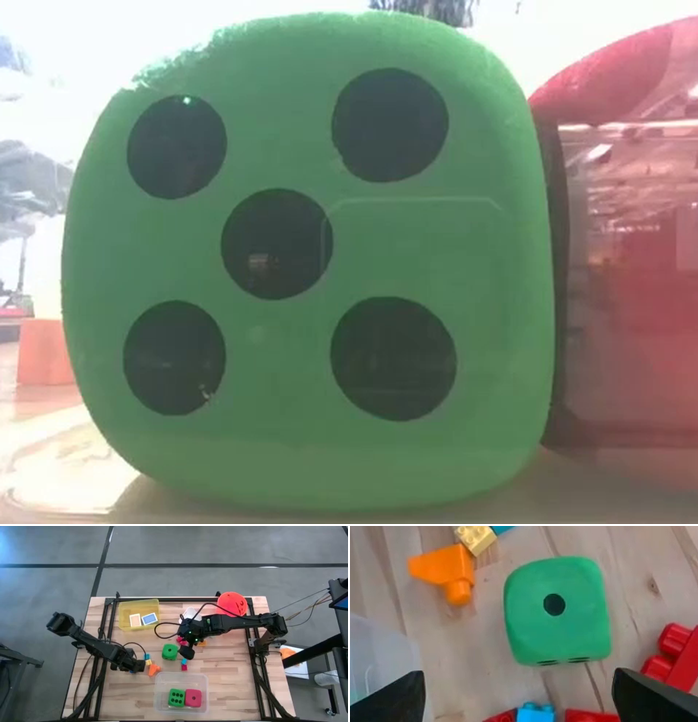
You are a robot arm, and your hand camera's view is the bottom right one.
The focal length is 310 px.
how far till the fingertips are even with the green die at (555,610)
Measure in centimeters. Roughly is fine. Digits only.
13

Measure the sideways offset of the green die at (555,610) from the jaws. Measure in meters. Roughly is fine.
0.03 right

